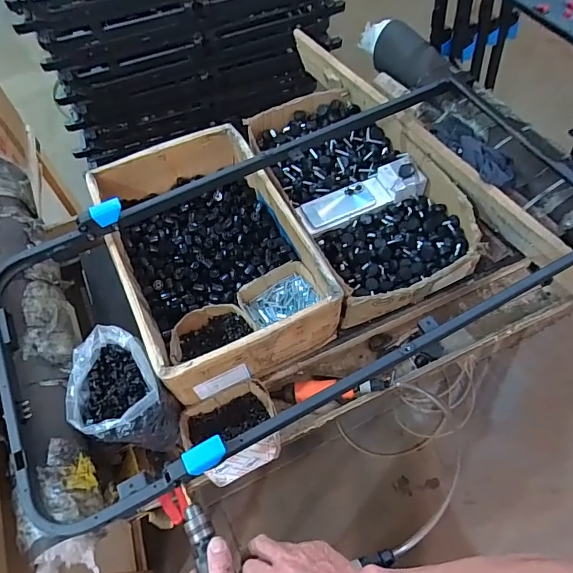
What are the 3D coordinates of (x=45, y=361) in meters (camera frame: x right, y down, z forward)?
(-0.398, 0.123, 0.723)

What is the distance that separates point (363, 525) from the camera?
4.473ft

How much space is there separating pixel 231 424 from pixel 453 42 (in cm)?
109.3

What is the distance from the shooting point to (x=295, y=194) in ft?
3.431

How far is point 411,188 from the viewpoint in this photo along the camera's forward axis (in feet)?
3.290

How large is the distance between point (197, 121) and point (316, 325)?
1.331m

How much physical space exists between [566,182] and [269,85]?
136.1cm

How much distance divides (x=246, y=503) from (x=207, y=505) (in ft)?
0.408

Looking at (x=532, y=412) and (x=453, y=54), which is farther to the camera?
(x=532, y=412)

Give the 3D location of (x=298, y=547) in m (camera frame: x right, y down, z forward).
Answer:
(0.015, 0.316, 0.531)

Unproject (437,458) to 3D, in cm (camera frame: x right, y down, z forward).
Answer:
(46.3, 52.7, 134.5)

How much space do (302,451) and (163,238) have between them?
2.713ft

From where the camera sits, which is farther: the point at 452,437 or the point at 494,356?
the point at 494,356

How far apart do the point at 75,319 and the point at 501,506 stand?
1304 millimetres

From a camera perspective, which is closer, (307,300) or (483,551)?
(307,300)

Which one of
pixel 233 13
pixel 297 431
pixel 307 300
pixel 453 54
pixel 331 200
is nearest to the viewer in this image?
pixel 297 431

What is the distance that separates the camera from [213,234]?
0.983m

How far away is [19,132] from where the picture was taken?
48.68 inches

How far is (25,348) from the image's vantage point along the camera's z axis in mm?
727

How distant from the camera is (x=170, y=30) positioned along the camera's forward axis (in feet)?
4.805

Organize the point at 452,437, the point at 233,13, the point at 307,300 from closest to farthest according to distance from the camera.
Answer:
the point at 307,300, the point at 452,437, the point at 233,13

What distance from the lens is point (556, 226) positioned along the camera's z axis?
87.5cm

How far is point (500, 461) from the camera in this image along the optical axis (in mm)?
1341
